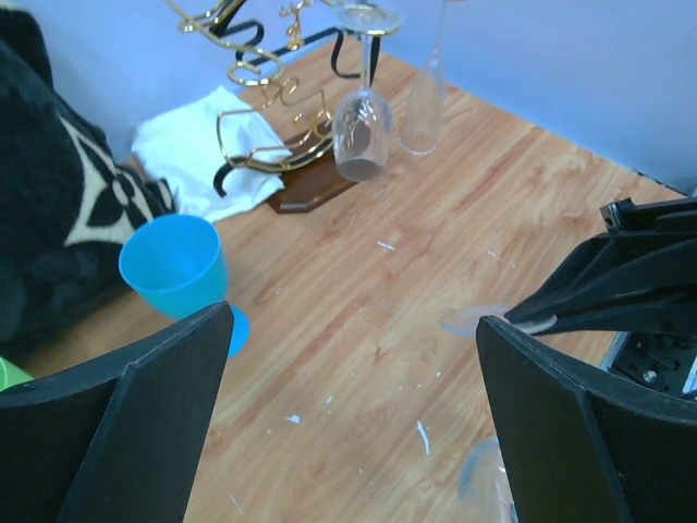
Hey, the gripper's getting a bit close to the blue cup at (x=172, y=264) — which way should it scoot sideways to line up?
left

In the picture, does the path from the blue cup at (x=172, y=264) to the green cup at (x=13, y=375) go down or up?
down

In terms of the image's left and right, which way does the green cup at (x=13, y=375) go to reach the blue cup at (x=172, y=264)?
right

